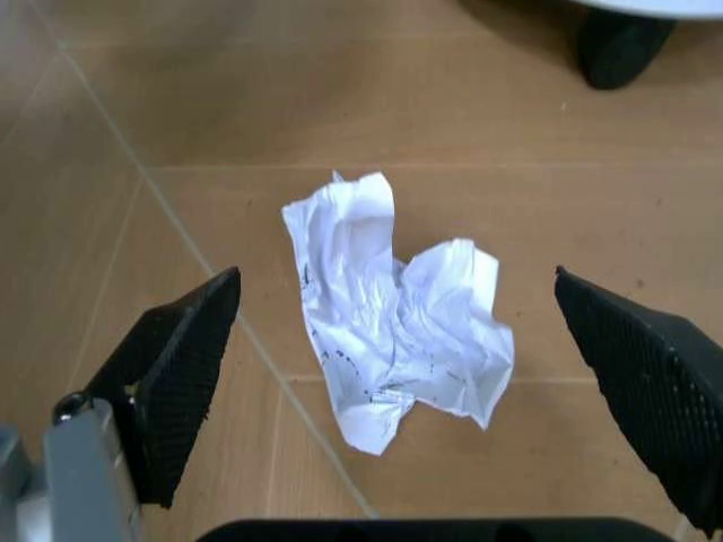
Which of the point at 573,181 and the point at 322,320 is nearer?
the point at 322,320

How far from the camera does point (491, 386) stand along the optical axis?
0.193 meters

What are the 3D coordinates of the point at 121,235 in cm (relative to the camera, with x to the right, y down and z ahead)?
(-19.9, -2.5, 30.4)

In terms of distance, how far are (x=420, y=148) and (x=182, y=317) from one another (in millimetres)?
269

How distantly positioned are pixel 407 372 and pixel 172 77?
1.148 ft

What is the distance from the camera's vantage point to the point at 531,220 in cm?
28.5

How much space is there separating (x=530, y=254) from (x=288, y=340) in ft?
0.606

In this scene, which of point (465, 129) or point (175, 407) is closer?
point (175, 407)

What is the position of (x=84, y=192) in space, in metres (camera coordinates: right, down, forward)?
(-0.248, -0.056, 0.327)

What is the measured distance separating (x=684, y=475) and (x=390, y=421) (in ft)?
0.458

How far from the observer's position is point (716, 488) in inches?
2.70

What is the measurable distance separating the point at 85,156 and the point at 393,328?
330 mm

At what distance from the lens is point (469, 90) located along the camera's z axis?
0.347 metres

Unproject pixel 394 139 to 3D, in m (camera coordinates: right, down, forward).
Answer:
(0.033, -0.091, 0.326)

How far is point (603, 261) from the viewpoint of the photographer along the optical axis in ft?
0.878

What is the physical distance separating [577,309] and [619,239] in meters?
0.216

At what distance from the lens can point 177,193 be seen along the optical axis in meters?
0.319

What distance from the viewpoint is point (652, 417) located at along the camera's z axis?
80 mm

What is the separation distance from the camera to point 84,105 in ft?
1.230

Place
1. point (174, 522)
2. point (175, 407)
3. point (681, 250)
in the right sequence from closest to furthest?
point (175, 407) < point (174, 522) < point (681, 250)

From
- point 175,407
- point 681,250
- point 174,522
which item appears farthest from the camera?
point 681,250

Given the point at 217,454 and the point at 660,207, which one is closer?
the point at 217,454

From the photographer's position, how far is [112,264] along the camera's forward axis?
29.3 cm
